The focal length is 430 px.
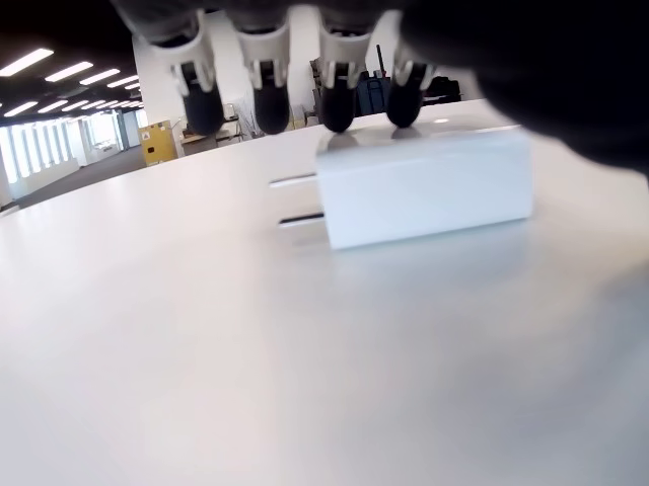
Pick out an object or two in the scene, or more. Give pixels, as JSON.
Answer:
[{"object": "white charger", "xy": [425, 188]}]

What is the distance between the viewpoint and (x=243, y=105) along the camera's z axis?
21.708ft
